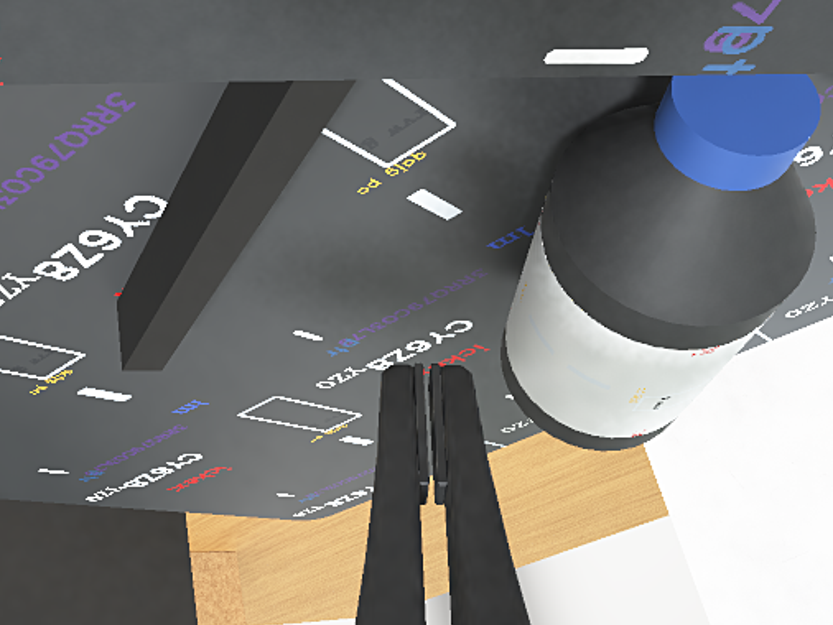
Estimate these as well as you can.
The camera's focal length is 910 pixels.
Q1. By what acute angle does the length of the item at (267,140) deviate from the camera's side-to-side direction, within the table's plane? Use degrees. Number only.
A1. 60

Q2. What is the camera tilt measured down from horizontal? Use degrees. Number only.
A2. 23

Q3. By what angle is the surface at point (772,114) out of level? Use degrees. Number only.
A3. 90

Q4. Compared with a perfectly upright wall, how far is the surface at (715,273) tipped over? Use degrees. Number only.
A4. 55

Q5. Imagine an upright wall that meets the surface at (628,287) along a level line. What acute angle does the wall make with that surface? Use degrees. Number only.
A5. 33

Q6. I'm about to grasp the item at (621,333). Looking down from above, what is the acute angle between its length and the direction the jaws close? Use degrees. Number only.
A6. 89

